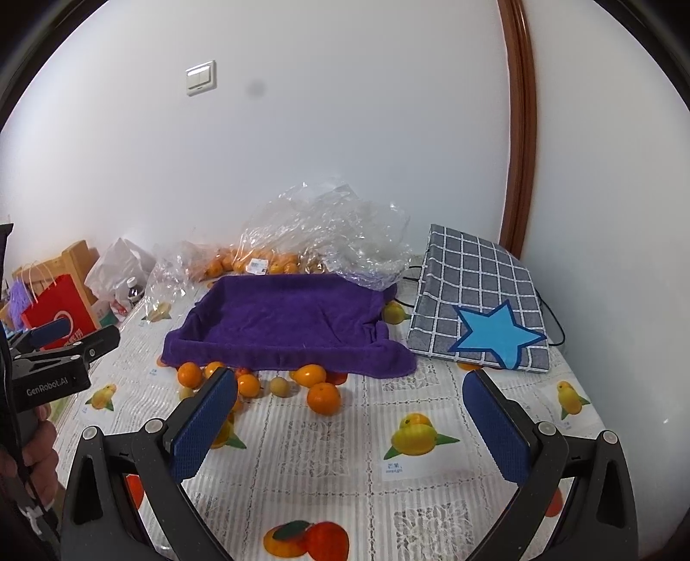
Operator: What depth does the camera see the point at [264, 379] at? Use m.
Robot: 0.350 metres
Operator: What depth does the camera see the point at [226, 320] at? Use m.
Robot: 0.452 metres
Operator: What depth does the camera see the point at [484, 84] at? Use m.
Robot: 0.442 metres
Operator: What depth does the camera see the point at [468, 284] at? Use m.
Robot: 0.470 metres
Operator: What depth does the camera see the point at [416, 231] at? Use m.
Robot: 0.671 metres
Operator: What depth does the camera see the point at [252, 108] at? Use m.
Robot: 0.496 metres
